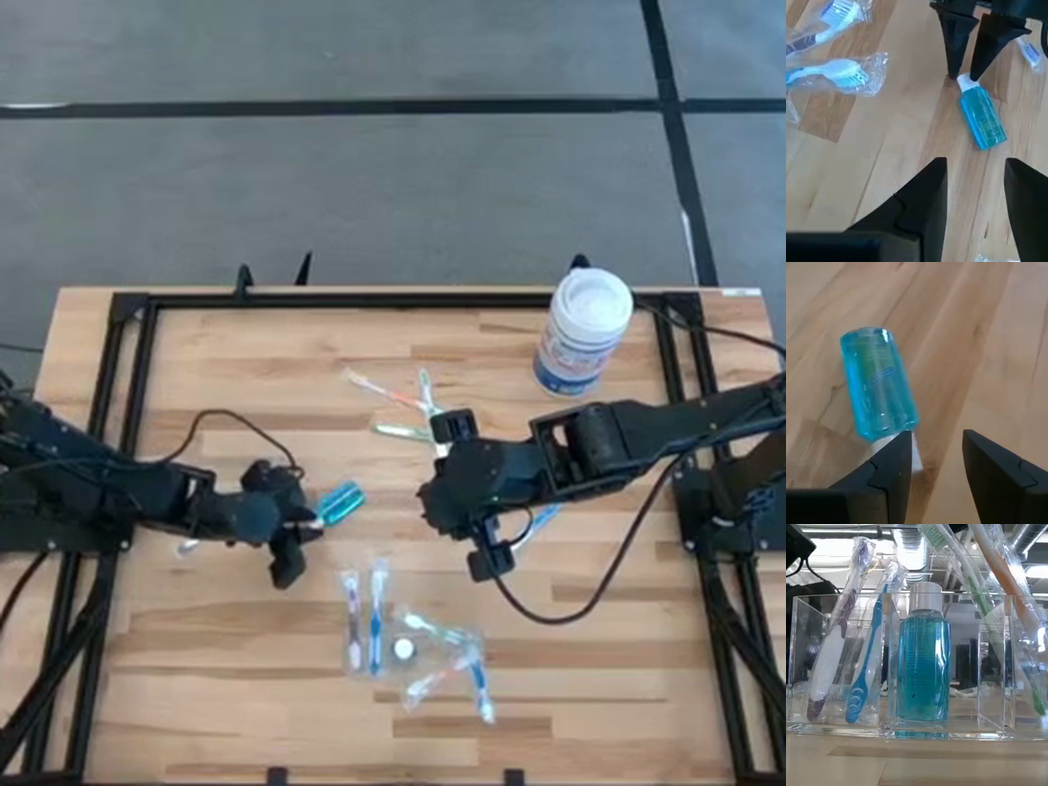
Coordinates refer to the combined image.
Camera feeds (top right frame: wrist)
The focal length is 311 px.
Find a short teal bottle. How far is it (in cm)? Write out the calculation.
Pixel: (982, 121)
Edge pixels: (963, 74), (994, 145)
Apparent span = √((994 - 963)² + (145 - 74)²) = 77 px
Actual span ≈ 9.2 cm
Depth = focal length × actual span / apparent span = 311 × 9.2 / 77 = 37.2 cm
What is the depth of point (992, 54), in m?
0.327
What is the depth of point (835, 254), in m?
0.035
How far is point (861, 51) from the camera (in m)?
0.353
